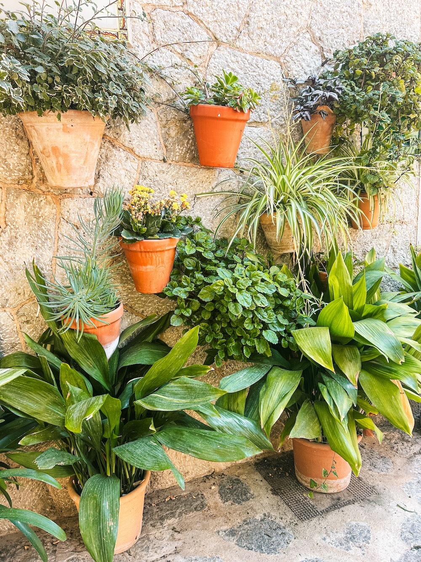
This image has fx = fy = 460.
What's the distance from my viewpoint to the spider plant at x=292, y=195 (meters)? 1.54
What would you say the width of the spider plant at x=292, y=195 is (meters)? 0.54
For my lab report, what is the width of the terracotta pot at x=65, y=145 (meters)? 0.25
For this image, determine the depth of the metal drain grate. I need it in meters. 1.64
